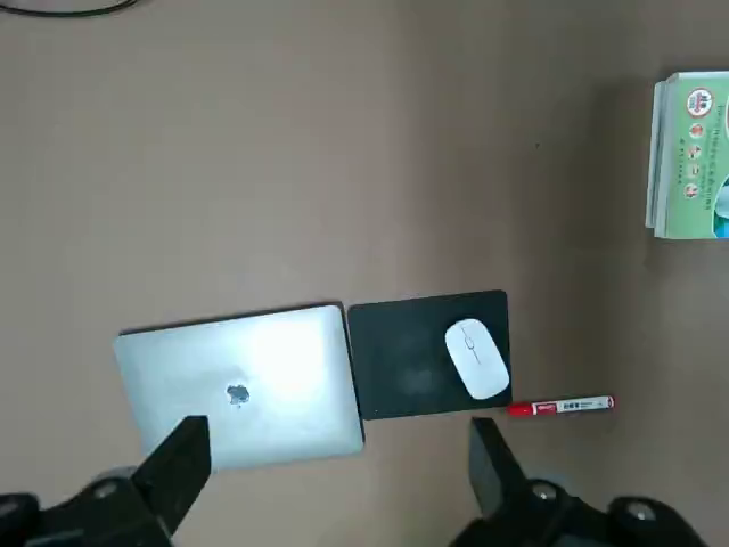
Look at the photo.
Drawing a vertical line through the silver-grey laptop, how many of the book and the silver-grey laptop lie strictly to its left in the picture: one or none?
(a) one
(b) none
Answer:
(b)
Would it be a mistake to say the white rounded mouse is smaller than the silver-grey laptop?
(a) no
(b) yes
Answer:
(a)
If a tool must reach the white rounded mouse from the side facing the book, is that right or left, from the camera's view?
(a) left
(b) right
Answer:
(b)
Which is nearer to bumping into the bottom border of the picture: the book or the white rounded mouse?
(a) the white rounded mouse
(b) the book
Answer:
(a)
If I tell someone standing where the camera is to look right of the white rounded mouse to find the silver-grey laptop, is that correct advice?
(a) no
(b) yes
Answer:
(a)
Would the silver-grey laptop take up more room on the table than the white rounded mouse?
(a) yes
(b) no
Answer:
(a)
